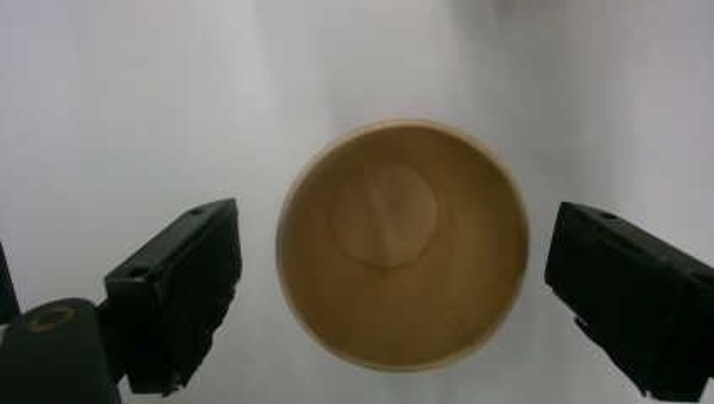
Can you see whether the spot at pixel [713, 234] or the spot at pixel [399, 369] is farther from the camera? The spot at pixel [713, 234].
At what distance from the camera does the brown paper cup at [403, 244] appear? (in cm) Approximately 18.5 cm.
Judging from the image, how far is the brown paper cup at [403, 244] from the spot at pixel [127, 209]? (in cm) Approximately 14.4 cm.
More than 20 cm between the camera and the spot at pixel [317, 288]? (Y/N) N.
